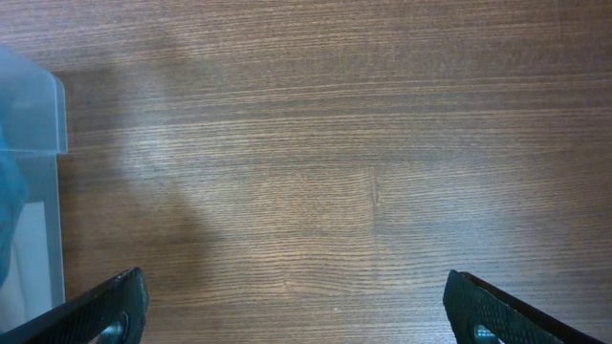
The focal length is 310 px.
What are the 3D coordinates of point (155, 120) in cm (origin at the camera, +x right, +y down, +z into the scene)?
(-12.5, -4.2, 26.1)

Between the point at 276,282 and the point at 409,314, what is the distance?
0.111 meters

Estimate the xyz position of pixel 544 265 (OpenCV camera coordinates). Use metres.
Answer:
(0.197, 0.077, 0.250)

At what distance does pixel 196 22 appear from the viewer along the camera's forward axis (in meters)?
0.265

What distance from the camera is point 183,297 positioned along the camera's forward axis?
25.3 centimetres

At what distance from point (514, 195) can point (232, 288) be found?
0.801 ft

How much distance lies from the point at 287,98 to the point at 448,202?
0.518 ft

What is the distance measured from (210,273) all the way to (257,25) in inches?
8.36

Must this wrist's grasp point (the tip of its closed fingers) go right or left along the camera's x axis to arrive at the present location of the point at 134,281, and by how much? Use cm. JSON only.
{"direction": "left", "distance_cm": 4.7}

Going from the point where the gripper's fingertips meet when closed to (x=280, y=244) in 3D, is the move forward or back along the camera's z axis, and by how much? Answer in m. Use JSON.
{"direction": "forward", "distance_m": 0.160}

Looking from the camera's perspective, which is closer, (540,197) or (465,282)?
(465,282)

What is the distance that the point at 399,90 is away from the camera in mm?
259

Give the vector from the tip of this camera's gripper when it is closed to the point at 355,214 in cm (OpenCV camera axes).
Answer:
(4.3, 0.1, 16.0)

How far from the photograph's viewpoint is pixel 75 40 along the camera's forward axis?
0.266 metres

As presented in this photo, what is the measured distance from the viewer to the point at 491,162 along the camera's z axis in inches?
10.04

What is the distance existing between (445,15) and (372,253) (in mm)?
210

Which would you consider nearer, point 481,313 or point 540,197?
point 481,313

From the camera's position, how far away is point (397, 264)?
0.252 m

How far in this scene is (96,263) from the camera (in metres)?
0.256

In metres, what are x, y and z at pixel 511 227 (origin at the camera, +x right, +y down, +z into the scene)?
(0.171, 0.047, 0.252)

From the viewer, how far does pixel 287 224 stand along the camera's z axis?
255 millimetres

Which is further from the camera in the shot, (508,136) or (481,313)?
(508,136)

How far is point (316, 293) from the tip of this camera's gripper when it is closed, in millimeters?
170

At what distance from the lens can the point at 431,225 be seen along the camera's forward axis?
253mm

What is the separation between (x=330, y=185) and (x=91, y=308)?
0.659 ft
